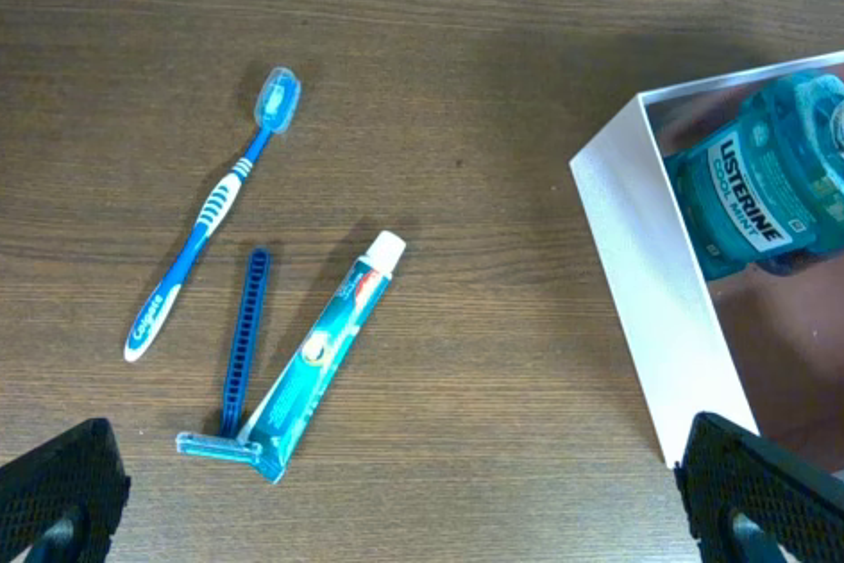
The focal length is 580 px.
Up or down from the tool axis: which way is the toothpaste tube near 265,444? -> Down.
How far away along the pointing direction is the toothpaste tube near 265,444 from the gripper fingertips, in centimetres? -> Approx. 15.4 centimetres.
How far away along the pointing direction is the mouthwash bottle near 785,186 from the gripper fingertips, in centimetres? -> Approx. 15.5 centimetres.
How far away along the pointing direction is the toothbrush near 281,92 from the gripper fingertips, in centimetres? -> Approx. 27.1 centimetres.
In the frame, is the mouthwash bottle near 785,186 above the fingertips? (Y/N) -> Y.
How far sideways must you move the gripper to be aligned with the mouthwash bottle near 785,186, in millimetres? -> Right 158 millimetres.
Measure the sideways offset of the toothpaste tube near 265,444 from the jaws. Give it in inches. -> Left 2.9 inches.
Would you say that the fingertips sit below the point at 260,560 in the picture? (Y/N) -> N.
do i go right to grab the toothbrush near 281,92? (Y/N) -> N.
